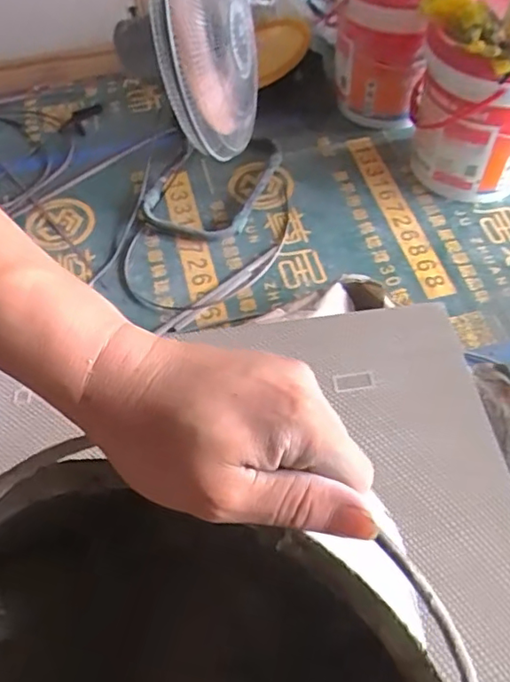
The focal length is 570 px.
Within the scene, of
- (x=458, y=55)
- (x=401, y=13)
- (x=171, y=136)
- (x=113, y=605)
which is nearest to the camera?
(x=113, y=605)

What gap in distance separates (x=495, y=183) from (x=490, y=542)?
109.7 centimetres

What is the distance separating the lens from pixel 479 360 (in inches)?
44.18

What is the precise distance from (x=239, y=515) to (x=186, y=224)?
46.89 inches

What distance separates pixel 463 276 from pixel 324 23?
3.082 ft

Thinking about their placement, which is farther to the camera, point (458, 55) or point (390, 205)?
point (390, 205)

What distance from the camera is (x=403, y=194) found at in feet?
4.829

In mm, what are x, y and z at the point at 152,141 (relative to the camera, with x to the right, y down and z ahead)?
(-261, -506, 1511)

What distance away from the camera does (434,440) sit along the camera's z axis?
64.4cm

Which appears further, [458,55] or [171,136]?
[171,136]

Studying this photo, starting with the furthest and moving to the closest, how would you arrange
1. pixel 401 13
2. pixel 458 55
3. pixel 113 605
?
pixel 401 13, pixel 458 55, pixel 113 605

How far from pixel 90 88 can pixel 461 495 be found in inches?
59.98

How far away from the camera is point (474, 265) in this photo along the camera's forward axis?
4.226 ft

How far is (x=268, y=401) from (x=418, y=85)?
1.404 metres

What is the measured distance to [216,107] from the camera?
1145mm

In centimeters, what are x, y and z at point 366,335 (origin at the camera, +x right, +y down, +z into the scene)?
(14.8, -0.7, 75.0)

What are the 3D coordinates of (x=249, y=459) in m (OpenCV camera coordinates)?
(-0.002, 0.045, 0.217)

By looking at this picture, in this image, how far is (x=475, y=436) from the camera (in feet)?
2.082

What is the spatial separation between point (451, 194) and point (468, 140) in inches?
5.31

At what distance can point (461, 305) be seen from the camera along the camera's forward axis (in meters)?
1.228

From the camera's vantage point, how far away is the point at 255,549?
0.472 meters

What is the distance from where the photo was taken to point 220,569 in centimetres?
47.3

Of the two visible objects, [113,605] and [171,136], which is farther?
[171,136]
